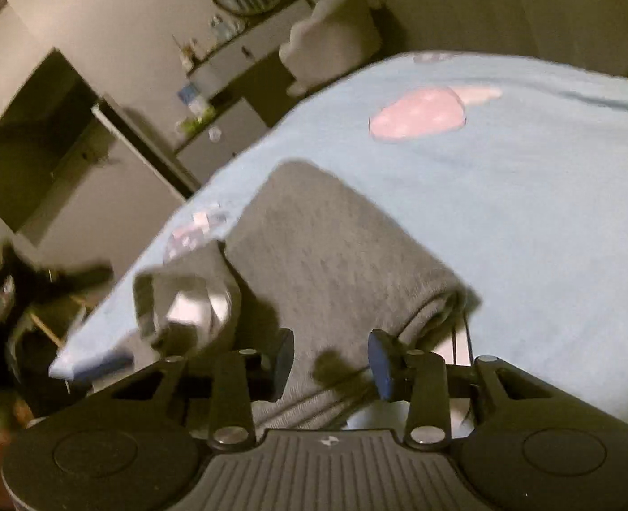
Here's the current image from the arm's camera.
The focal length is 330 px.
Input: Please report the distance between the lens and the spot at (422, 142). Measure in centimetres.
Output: roughly 29.0 cm
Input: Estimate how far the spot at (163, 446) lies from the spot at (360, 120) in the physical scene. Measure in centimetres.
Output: roughly 41.1 cm
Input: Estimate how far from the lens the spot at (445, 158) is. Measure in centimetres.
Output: roughly 25.5 cm
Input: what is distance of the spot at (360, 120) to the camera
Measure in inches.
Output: roughly 15.6 in
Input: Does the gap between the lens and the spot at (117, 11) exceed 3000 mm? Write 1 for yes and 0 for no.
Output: 0
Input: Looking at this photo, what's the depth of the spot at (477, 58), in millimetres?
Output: roughly 364 mm
